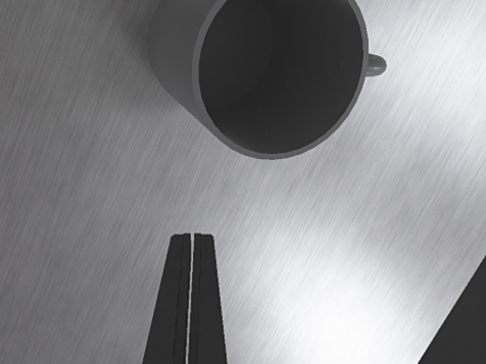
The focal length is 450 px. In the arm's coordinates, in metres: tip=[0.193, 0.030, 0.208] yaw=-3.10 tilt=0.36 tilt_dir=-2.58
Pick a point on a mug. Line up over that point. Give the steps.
Mug: at (263, 55)
Where the gripper would land: (111, 91)
Error right in the picture ≈ 0.102 m
Error up in the picture ≈ 0.018 m
Picture right, in the arm's axes = (cos(yaw), sin(yaw)) = (cos(-3.10), sin(-3.10)) = (-0.999, -0.042)
Picture up, in the arm's axes = (-sin(yaw), cos(yaw)) = (0.042, -0.999)
Move = error right × picture right + error up × picture up = 0.102 × (-0.999, -0.042) + 0.018 × (0.042, -0.999) = (-0.101, -0.022) m
Target = tip + move = (0.193, 0.030) + (-0.101, -0.022) = (0.092, 0.008) m
Length of the move = √((-0.101)² + (-0.022)²) = 0.103 m
Lined up before moving (within 0.02 m)? 0.103 ≥ 0.02, so no
